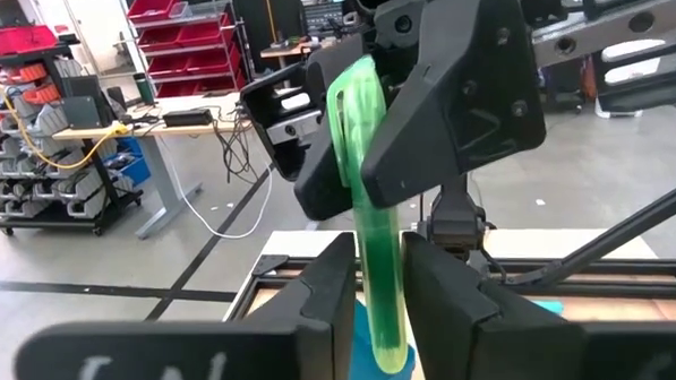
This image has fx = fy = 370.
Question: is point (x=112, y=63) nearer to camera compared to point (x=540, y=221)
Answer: no

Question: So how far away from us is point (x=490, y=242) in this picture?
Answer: 0.73 meters

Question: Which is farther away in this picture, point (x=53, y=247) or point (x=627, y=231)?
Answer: point (x=53, y=247)

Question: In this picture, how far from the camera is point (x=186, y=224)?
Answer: 2.72 meters

